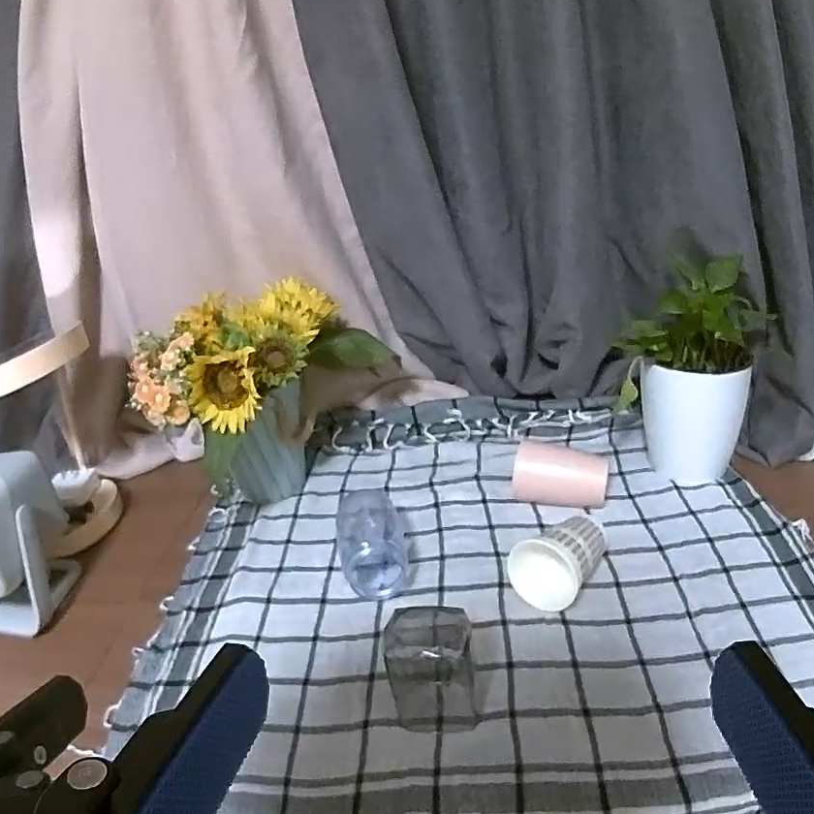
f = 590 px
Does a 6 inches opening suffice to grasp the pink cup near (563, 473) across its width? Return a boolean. true
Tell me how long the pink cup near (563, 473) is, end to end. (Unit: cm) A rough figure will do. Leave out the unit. 11
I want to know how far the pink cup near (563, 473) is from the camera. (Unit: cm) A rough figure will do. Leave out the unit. 65
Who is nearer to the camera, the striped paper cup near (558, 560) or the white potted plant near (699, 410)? striped paper cup
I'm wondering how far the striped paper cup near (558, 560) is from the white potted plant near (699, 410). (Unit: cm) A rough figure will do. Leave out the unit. 25
